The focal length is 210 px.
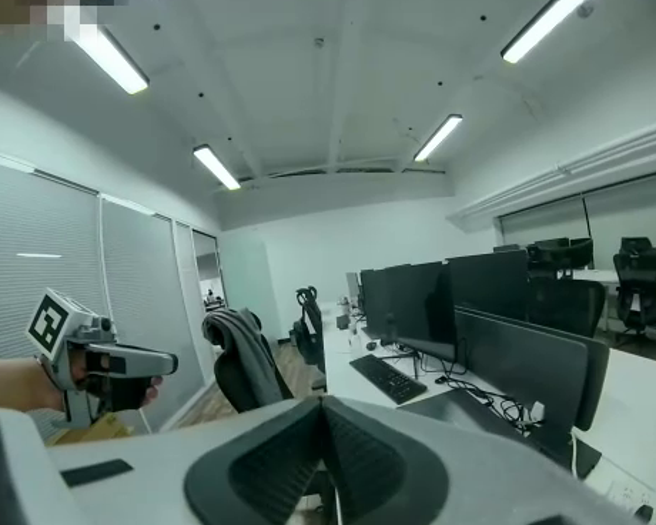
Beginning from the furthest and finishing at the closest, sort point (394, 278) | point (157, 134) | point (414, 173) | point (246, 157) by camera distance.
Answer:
point (414, 173) → point (246, 157) → point (157, 134) → point (394, 278)

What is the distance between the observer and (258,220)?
4329mm

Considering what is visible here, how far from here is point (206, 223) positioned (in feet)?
11.790

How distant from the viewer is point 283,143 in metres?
3.618

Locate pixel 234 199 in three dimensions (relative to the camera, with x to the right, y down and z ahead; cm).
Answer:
(-198.6, -140.1, 436.5)

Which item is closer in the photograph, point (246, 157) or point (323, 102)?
point (323, 102)

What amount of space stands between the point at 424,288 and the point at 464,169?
4531 mm

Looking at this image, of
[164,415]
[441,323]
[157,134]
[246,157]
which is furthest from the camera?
[246,157]

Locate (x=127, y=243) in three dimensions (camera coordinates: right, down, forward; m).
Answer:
(-2.007, -0.257, 1.689)

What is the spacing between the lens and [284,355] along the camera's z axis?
3451 mm

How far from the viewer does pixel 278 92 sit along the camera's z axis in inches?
95.45

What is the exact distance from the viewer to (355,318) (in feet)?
6.795

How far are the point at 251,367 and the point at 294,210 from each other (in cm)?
395.5

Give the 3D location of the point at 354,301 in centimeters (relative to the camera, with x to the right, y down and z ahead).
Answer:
(32.8, 48.0, 260.1)

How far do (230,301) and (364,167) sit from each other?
4011 millimetres

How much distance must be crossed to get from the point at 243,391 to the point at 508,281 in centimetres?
110.8

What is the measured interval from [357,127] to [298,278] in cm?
293.3

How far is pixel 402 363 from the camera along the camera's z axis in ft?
3.096

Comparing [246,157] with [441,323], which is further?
[246,157]

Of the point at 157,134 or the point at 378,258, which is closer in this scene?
the point at 157,134

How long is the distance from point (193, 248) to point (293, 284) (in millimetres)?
1951

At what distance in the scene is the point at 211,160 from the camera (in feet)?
7.648

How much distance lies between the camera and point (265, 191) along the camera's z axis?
4421mm
